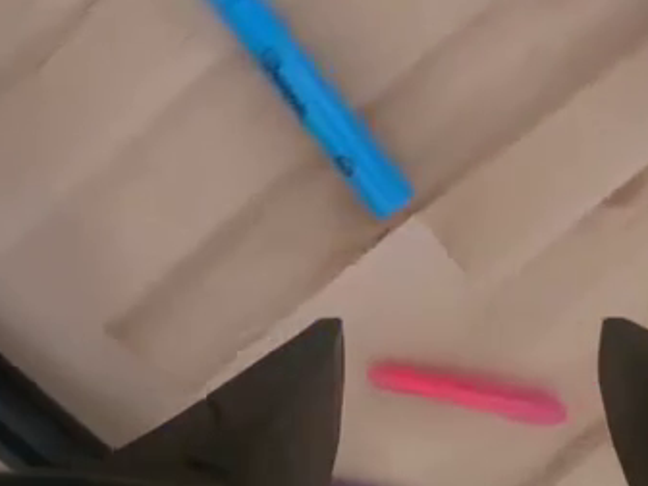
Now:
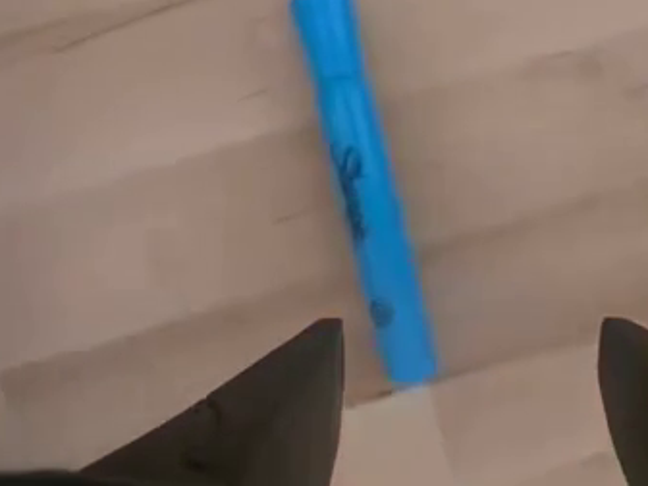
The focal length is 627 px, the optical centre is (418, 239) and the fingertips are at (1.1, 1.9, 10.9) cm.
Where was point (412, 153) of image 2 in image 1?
[322, 35]
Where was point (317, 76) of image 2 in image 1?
[217, 4]
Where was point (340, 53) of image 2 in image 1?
out of view
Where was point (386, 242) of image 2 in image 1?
[325, 109]
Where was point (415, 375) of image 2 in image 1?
[396, 206]
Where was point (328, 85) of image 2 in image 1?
[230, 8]
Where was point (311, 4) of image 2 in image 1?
out of view
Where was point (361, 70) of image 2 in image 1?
out of view
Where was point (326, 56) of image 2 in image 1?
out of view
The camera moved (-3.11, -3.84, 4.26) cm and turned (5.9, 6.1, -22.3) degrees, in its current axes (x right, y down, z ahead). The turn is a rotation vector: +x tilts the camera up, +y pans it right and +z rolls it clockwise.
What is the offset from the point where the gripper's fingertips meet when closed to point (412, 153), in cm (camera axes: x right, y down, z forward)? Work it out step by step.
Same point in image 1: (322, 35)
Lens distortion: small
With the camera's turn undone = (322, 35) rotated by (-5.9, -6.1, 22.3) degrees = (330, 67)
Disparity in y = 67 - 153 = -86 px
Pixels from centre = 67 - 239 = -172 px
Depth = (focal length · move down - pixels from centre · move ahead) / disparity = (627 · (-3.84) - (-172) · 4.26) / (-86) = (-2407.68 - (-732.72)) / (-86) = -1674.96 / (-86) = 19.5 cm
Right of the camera = (x - centre x) · depth / focal length = (412 - 418) · 19.5 / 627 = -0.2 cm
Down from the camera = (y - centre y) · depth / focal length = (153 - 239) · 19.5 / 627 = -2.7 cm
Offset = (right, down, depth) - fingertips = (-0.2, -2.7, 19.5) - (1.1, 1.9, 10.9) = (-1.3, -4.6, 8.6) cm
Would the fingertips close on that exact spot? no
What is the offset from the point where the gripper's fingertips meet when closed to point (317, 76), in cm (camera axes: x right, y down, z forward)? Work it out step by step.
Same point in image 1: (217, 4)
Lens distortion: small
With the camera's turn undone = (217, 4) rotated by (-5.9, -6.1, 22.3) degrees = (245, -3)
Disparity in y = -3 - 76 = -79 px
Pixels from centre = -3 - 239 = -242 px
Depth = (focal length · move down - pixels from centre · move ahead) / disparity = (627 · (-3.84) - (-242) · 4.26) / (-79) = (-2407.68 - (-1030.92)) / (-79) = -1376.76 / (-79) = 17.4 cm
Right of the camera = (x - centre x) · depth / focal length = (317 - 418) · 17.4 / 627 = -2.8 cm
Down from the camera = (y - centre y) · depth / focal length = (76 - 239) · 17.4 / 627 = -4.5 cm
Offset = (right, down, depth) - fingertips = (-2.8, -4.5, 17.4) - (1.1, 1.9, 10.9) = (-3.9, -6.4, 6.5) cm
Would the fingertips close on that exact spot? no
